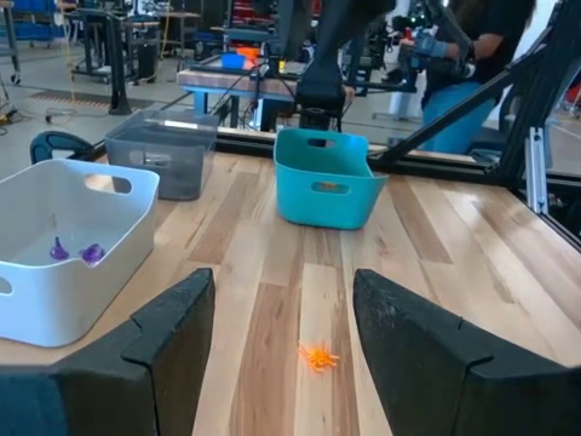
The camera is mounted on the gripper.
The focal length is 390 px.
Q: how far are the fingertips from the grey bin at (159, 153)? [m] A rough figure will do. Answer: 0.45 m
In this picture, the teal bin at (323, 182) is left of the gripper or right? Answer: right
